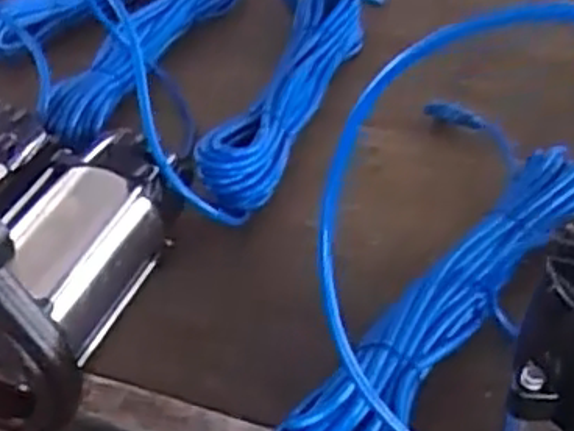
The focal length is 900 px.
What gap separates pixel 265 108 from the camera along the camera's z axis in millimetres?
747

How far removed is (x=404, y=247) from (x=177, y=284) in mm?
207

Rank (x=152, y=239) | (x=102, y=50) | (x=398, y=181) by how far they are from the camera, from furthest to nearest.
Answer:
(x=102, y=50)
(x=398, y=181)
(x=152, y=239)

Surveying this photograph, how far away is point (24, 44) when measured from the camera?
0.840 metres

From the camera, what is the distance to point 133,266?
65.9cm

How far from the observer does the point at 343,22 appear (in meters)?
0.890

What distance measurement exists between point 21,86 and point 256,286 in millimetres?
400

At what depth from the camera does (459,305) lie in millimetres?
627

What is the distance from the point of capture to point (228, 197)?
2.353ft

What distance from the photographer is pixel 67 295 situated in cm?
57.5

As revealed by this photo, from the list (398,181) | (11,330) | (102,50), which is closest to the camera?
(11,330)

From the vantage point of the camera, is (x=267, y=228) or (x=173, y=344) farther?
(x=267, y=228)

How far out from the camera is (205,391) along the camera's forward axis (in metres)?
0.598

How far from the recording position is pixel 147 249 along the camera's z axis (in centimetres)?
67.5

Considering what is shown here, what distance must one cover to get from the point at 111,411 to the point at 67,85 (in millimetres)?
328

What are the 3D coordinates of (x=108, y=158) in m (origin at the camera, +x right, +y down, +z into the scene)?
(-0.136, -0.044, 0.680)

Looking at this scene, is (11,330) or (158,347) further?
(158,347)

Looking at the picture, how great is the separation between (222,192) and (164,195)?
0.057 m

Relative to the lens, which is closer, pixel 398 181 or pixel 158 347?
pixel 158 347

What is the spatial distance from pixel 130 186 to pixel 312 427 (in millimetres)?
225

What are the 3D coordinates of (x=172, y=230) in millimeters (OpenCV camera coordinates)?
(-88, 11, 689)

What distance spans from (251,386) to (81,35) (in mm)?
458

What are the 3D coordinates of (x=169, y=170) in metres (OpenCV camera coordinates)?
(-0.088, -0.033, 0.670)
